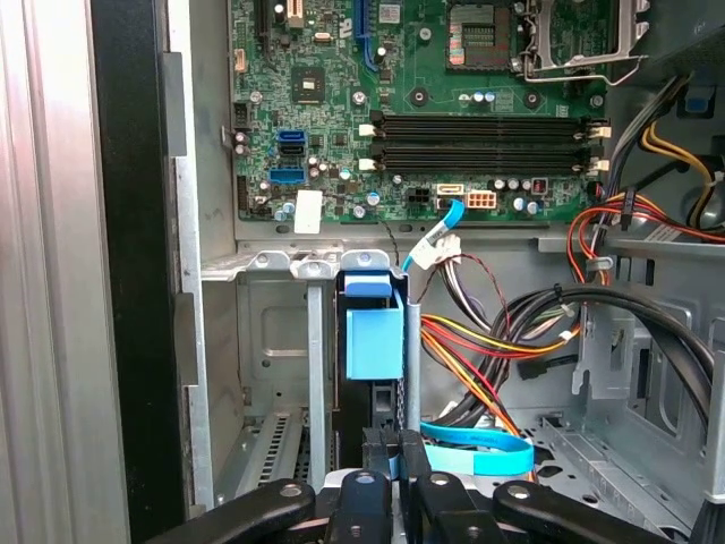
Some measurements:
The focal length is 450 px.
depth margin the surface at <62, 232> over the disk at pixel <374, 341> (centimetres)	14.3
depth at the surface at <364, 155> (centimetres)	29.0
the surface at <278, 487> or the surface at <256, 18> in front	surface at <278, 487>
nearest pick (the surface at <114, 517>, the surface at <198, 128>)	surface at <198, 128>
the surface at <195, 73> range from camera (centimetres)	22.2
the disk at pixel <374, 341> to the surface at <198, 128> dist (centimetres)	14.6
